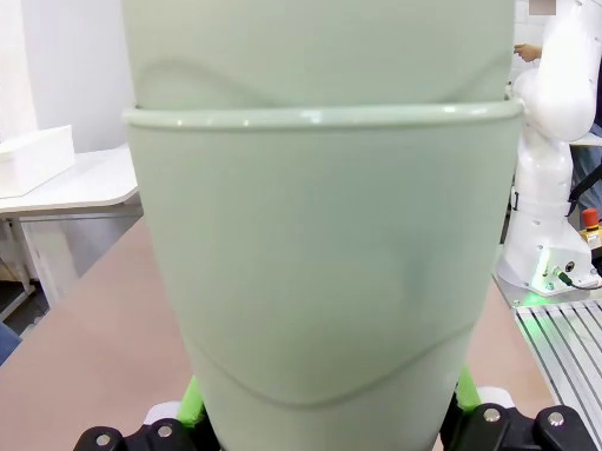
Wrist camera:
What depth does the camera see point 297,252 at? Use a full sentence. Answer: In this image, the depth of point 297,252 is roughly 6.3 centimetres.
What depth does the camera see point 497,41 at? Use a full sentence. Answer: In this image, the depth of point 497,41 is roughly 5.7 centimetres.
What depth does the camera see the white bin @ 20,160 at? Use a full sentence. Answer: In this image, the depth of the white bin @ 20,160 is roughly 107.8 centimetres.
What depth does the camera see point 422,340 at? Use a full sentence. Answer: In this image, the depth of point 422,340 is roughly 7.4 centimetres.
